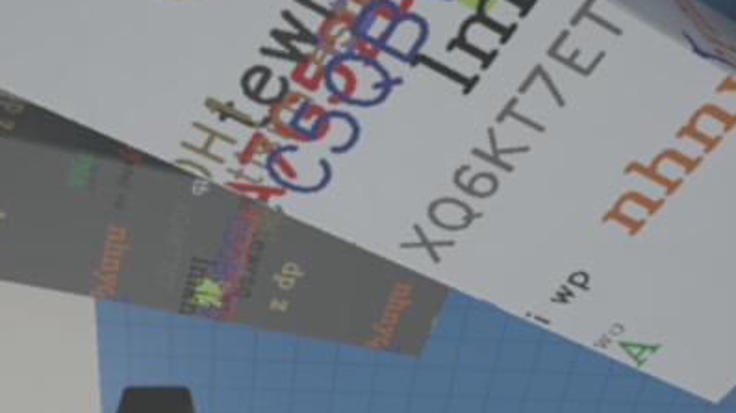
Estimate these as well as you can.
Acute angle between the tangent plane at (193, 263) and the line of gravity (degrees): 90
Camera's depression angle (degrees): 54
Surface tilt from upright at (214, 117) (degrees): 90
